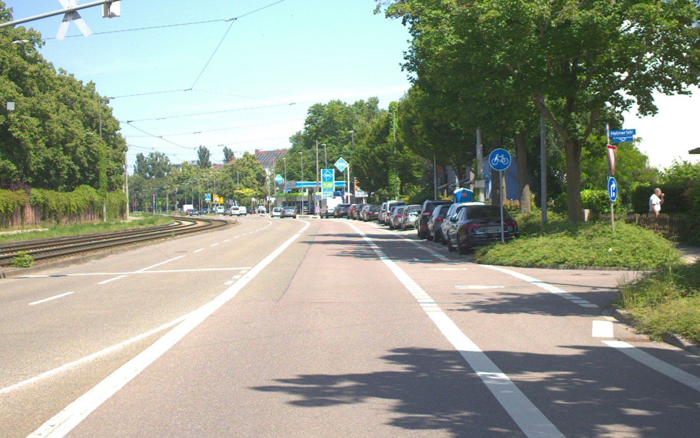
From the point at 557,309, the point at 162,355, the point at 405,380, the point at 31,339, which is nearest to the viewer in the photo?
the point at 405,380

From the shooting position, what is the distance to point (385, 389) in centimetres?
1094

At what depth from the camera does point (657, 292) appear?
17.8 m

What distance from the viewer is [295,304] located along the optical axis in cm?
2005

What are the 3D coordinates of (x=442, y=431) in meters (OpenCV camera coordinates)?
(0.63, 1.43, 8.90)

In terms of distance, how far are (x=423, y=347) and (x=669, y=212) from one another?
30.4 meters

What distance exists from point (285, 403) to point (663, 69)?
2962cm

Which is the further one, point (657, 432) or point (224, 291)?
point (224, 291)

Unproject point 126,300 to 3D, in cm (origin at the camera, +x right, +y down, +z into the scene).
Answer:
(-365, 133, 2140)

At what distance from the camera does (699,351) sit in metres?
14.2

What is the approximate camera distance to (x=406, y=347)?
1434cm

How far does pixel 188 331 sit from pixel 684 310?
6013 millimetres

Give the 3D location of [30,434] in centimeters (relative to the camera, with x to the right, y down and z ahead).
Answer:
(-214, 143, 877)

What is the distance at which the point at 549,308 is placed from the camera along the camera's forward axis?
760 inches

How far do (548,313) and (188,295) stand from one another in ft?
21.6

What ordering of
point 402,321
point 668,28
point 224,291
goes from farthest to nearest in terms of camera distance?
point 668,28
point 224,291
point 402,321

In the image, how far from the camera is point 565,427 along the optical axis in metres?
9.09

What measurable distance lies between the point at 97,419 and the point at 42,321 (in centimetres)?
890

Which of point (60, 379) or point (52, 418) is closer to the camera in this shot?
point (52, 418)

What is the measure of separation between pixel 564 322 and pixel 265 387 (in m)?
7.46

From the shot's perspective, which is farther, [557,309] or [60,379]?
[557,309]

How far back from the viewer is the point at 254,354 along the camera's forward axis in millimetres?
13380

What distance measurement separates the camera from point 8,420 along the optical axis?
9.29 meters
